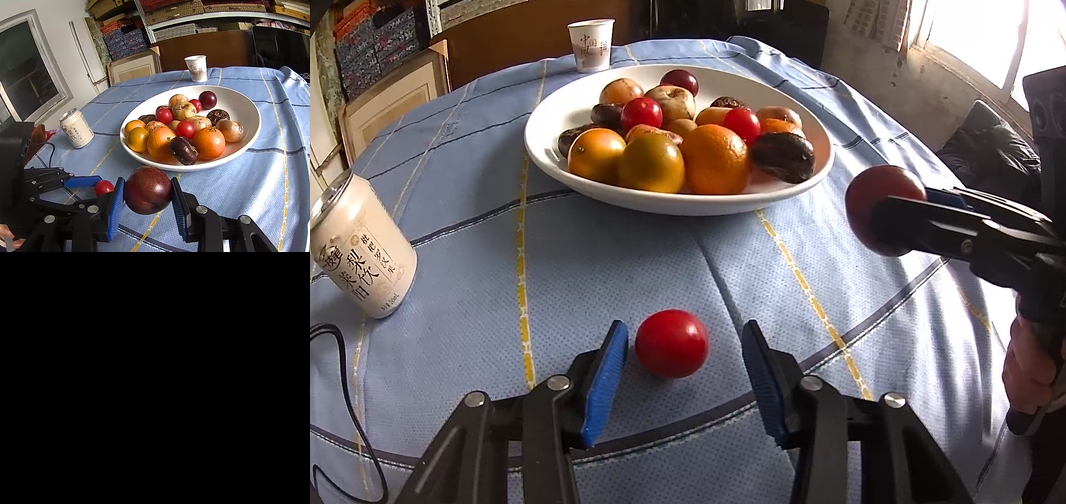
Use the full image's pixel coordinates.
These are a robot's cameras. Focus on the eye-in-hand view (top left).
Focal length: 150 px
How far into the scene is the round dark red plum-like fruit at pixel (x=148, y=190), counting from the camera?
~4.0in
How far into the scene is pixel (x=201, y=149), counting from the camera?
~7.0in
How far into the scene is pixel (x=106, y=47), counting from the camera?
~62.1in
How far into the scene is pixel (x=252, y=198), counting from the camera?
~5.2in
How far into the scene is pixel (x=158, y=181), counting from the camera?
~4.2in
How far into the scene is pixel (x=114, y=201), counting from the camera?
~3.2in
